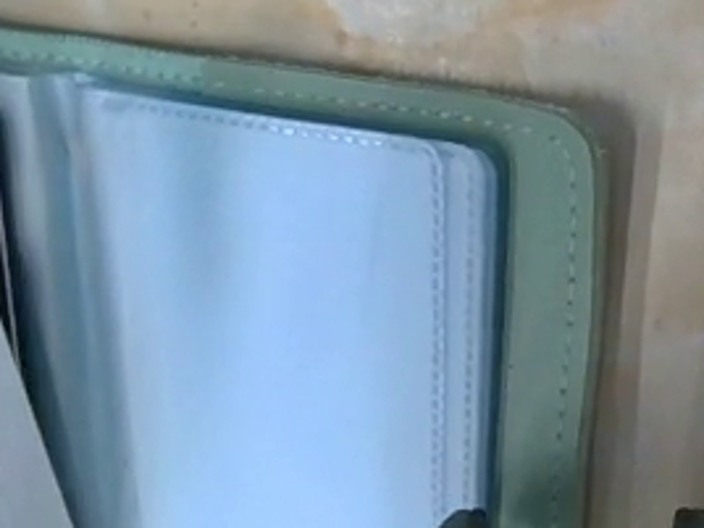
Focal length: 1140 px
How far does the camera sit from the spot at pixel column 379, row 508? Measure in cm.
16.0
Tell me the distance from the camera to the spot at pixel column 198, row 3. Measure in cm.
16.5
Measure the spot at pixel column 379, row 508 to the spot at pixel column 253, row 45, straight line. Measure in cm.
6.5
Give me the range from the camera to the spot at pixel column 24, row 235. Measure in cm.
17.9
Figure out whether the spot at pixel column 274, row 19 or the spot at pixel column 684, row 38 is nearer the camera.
spot at pixel column 684, row 38
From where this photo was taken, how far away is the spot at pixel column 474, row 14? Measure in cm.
14.2
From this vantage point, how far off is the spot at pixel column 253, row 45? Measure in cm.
16.1
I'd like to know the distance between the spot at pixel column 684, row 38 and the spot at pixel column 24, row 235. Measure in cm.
10.0
